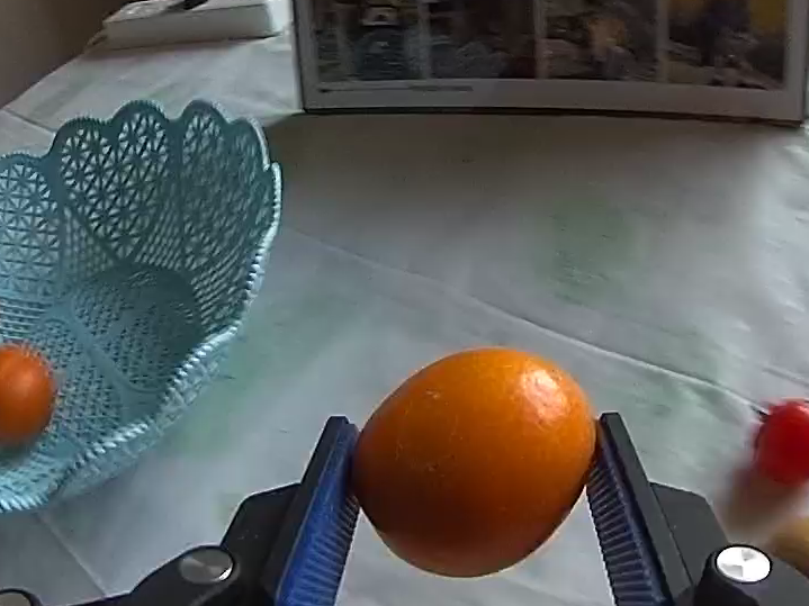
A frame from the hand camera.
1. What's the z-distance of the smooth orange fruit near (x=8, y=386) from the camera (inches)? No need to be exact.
The smooth orange fruit near (x=8, y=386) sits about 9 inches away.
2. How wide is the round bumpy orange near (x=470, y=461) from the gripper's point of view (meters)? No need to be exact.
Just about 0.04 meters.
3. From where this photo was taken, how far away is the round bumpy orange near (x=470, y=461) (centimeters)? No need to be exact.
That's 10 centimeters.
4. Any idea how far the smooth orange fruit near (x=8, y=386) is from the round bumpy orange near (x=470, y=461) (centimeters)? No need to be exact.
roughly 22 centimeters
